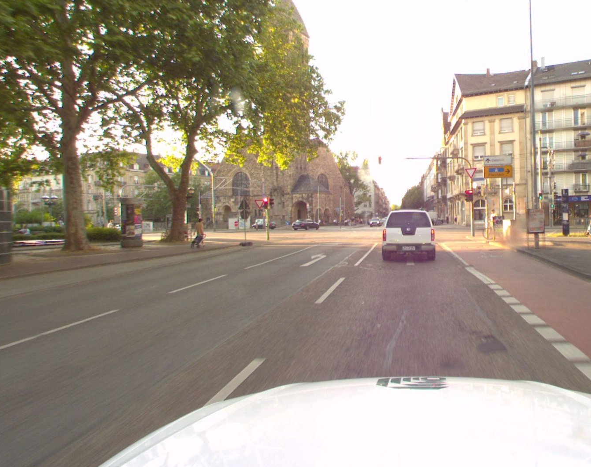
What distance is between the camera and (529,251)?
13.6 m

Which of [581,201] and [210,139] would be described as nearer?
[210,139]

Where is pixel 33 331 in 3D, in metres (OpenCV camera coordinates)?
(-3.64, 1.39, 7.52)

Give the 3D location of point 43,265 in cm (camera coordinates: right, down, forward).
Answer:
(-892, 111, 1897)

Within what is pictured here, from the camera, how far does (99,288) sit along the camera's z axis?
41.1 ft

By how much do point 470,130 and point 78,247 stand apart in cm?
4888

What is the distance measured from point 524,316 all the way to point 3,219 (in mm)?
18066

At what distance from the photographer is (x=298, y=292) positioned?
893cm

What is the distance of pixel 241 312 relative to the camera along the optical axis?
24.3ft

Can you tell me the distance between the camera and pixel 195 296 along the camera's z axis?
9.64 m

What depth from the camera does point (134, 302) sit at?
966cm

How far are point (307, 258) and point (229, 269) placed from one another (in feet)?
11.0

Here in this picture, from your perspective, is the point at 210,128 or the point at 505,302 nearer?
the point at 505,302

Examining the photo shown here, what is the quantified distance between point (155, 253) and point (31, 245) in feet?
39.4

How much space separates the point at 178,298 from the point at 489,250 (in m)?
12.0

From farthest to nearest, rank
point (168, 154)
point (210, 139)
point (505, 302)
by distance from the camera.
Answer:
point (168, 154), point (210, 139), point (505, 302)

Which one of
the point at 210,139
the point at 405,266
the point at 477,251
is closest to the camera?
the point at 405,266

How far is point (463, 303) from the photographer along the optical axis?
6886 mm

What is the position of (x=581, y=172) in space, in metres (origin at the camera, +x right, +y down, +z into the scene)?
(36.12, -7.51, 46.75)

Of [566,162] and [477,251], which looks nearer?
[477,251]

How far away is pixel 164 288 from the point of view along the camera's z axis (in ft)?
37.2

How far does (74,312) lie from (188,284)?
310 centimetres

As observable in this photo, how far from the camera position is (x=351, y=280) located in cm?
1032
